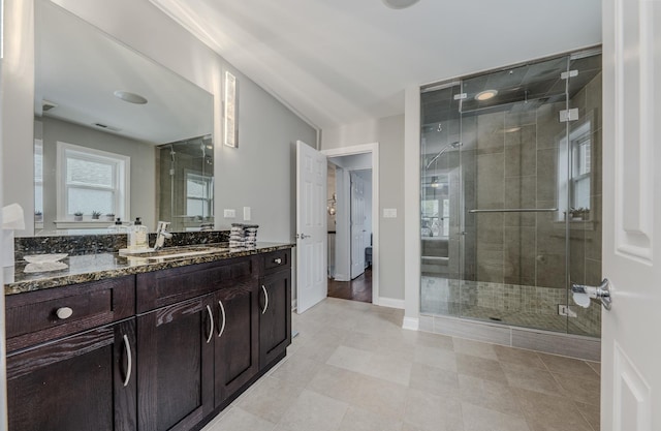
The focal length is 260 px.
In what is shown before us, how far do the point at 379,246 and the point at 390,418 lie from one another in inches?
81.1

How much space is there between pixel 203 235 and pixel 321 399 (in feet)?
4.66

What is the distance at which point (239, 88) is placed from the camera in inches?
94.0

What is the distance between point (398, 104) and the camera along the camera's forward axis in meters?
3.01

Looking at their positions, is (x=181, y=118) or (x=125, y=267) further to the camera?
(x=181, y=118)

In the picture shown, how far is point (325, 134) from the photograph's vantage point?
12.3ft

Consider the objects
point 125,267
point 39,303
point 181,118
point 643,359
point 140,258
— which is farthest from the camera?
point 181,118

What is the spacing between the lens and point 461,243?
309 centimetres

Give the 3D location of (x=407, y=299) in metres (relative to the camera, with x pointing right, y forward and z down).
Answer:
(0.79, 2.65, 0.86)

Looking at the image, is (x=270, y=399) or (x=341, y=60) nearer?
(x=270, y=399)

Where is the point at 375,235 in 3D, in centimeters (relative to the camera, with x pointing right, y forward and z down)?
(59, 339, 26)

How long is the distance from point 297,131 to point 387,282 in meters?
2.25

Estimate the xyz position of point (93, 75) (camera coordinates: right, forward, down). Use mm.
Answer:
(-1304, 1422, -767)

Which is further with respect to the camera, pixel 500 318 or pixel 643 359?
pixel 500 318

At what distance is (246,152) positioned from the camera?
2486 mm

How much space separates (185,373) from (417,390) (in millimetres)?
1389

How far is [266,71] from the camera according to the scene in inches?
95.2

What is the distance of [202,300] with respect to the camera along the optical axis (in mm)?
1340

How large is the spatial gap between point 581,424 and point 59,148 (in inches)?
122

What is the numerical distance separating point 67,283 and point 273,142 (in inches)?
89.1

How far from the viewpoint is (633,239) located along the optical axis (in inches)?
22.6

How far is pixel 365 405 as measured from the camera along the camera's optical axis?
1.55 meters

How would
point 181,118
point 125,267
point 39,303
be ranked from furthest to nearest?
point 181,118 → point 125,267 → point 39,303
